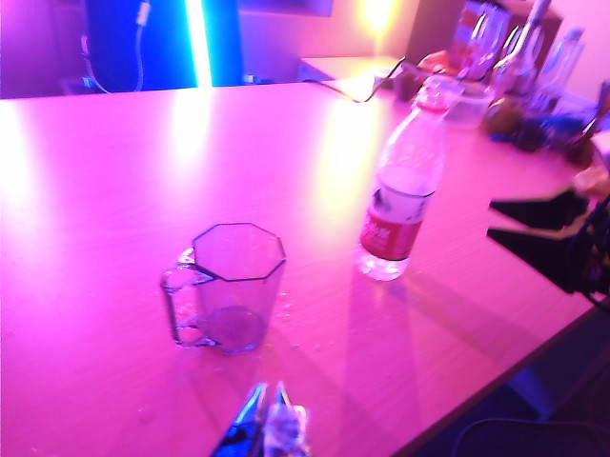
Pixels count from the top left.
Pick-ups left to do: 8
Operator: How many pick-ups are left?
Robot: 8 pick-ups
Operator: Work out how far the spot at column 115, row 190 is from the camera's viewpoint. Use centimeters.
Robot: Approximately 59.5 cm
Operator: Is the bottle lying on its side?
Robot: No, it's upright.
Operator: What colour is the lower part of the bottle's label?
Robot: Red or pinkish red
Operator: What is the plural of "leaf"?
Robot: Leaves
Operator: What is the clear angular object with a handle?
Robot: It is a clear mug.
